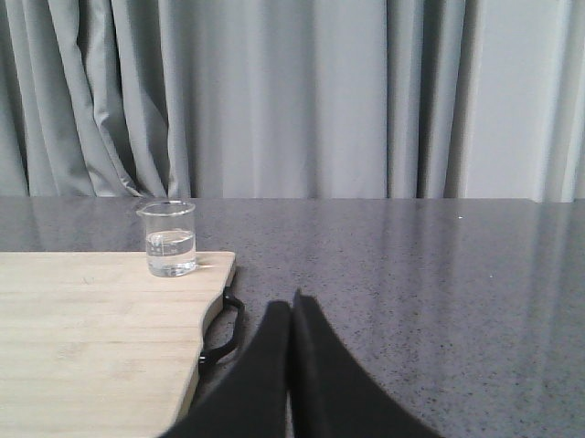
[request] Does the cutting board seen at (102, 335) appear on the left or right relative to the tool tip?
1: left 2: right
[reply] 1
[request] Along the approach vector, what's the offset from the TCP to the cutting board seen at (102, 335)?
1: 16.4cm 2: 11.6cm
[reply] 1
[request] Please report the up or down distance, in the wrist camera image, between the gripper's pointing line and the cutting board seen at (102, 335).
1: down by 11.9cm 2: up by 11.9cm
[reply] 1
